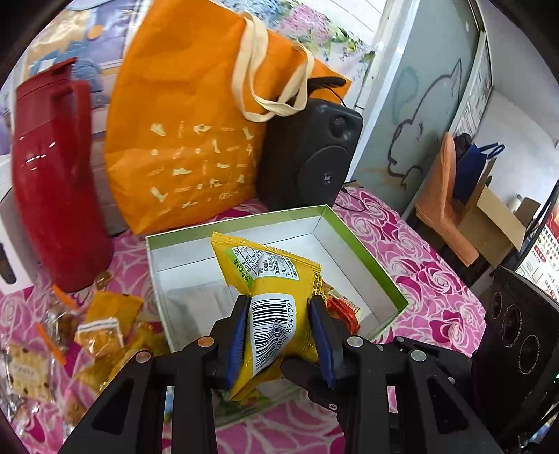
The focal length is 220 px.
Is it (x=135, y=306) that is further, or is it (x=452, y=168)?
(x=452, y=168)

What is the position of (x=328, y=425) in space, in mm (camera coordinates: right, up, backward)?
(54, -204, -174)

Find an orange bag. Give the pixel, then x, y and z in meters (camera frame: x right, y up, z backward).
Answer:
(182,122), at (-0.122, 0.152, -0.215)

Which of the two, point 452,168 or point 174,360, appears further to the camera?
point 452,168

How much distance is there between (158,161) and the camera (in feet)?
0.722

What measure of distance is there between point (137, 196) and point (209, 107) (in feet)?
0.478

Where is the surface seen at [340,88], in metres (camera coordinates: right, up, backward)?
(0.115, 0.300, -0.320)

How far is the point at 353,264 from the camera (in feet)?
1.075

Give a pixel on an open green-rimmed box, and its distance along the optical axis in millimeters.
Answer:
(367,255), 301 millimeters

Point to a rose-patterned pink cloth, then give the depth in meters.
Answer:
(437,279), 0.414 meters

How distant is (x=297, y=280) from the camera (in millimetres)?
121

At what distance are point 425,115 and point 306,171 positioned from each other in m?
0.741

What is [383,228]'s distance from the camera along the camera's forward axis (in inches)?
19.18

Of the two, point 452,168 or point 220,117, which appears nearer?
point 220,117

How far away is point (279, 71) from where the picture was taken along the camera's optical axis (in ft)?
0.838

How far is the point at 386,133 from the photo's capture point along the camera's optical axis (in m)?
0.562

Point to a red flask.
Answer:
(56, 182)

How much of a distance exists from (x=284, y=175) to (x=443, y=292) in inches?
17.21

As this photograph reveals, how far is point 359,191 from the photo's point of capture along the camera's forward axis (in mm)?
595

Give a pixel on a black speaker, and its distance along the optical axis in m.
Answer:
[311, 154], 0.288 m

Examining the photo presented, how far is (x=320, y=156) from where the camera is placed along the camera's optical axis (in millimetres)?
296

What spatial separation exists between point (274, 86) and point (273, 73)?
0.023 m
